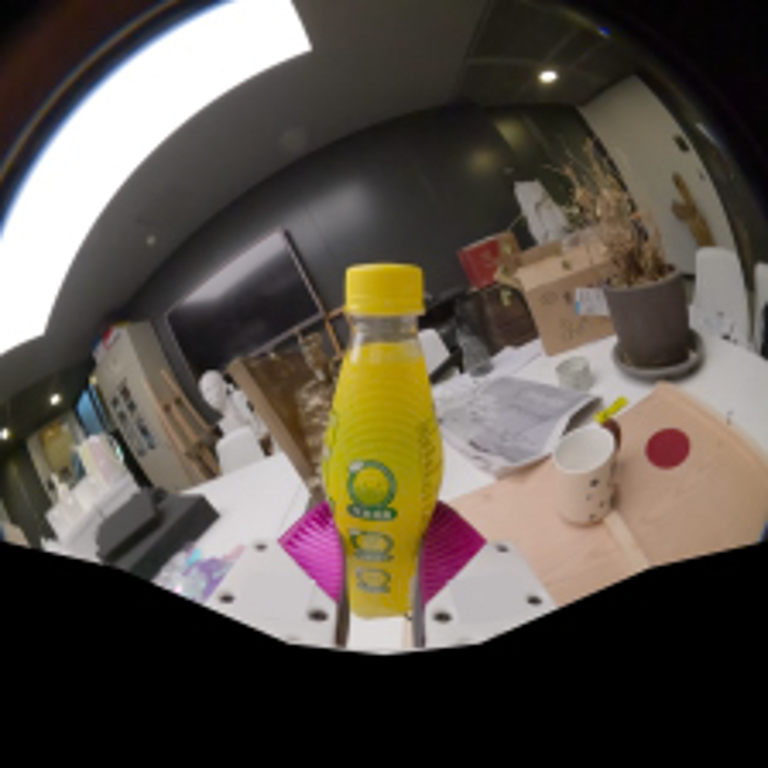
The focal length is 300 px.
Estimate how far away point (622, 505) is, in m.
0.275
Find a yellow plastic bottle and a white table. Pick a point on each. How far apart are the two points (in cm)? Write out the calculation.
Yellow plastic bottle: pixel (382, 447), depth ≈ 9.7 cm
White table: pixel (258, 509), depth ≈ 80.1 cm
Difference across the image ≈ 52.8 cm
Depth difference = 80.1 − 9.7 = 70.4 cm
Straight-line distance = √(difference across the image² + depth difference²) = √(52.8² + 70.4²) = 88.0 cm
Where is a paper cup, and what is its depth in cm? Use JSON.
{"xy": [588, 471], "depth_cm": 25.7}
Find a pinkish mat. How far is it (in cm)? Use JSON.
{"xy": [567, 516], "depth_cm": 30.0}
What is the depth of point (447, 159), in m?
2.091
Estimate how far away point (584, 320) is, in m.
0.719
